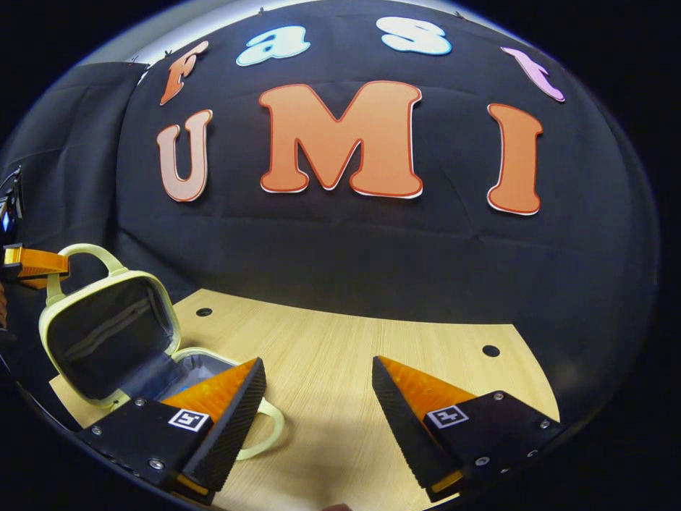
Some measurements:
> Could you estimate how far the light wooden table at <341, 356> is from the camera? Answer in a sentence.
The distance between the lens and the light wooden table at <341, 356> is 0.494 m.
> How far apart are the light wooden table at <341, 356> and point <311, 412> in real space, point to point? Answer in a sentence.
The real-world distance between the light wooden table at <341, 356> and point <311, 412> is approximately 0.178 m.
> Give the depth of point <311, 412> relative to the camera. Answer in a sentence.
The distance from the camera to point <311, 412> comes out to 0.332 m.
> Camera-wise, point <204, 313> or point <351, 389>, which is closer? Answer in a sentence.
Checking point <204, 313> against point <351, 389>, the one with less depth is point <351, 389>.
